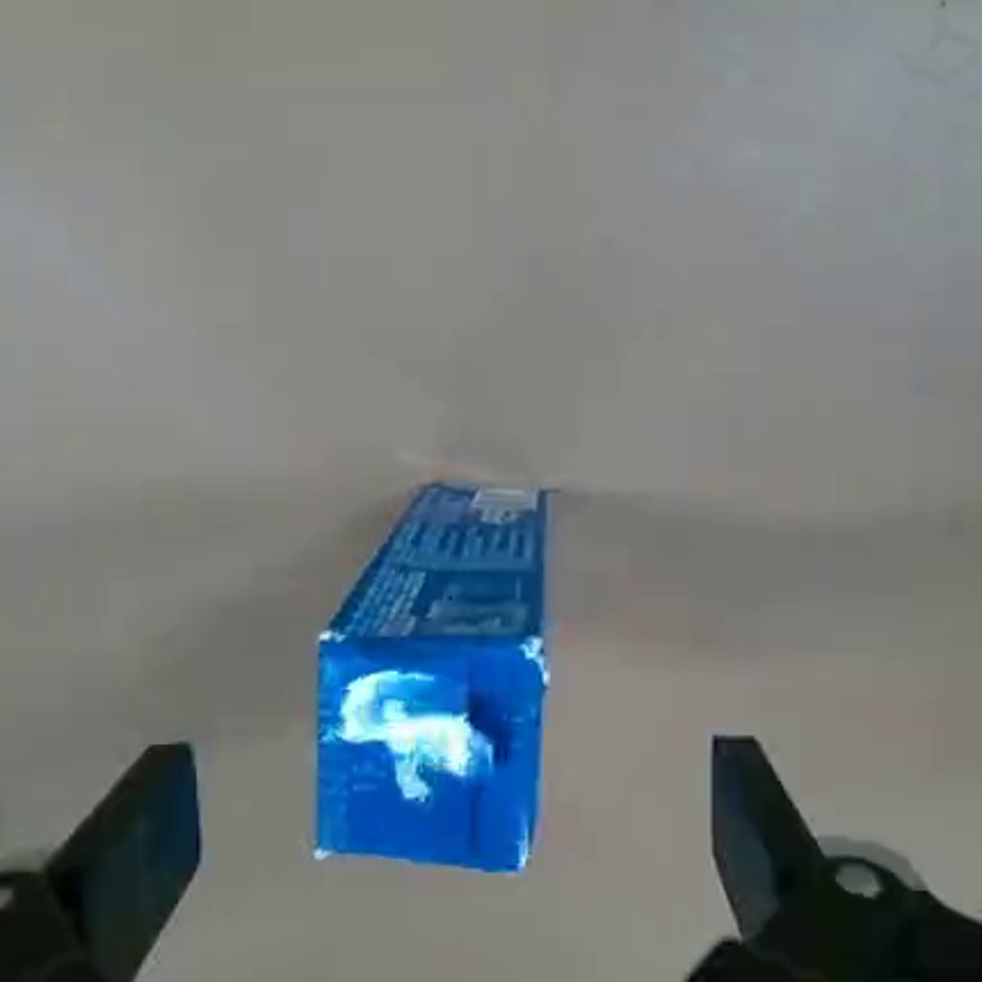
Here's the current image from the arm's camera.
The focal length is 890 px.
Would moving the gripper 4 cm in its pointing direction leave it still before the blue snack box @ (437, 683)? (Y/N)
Y
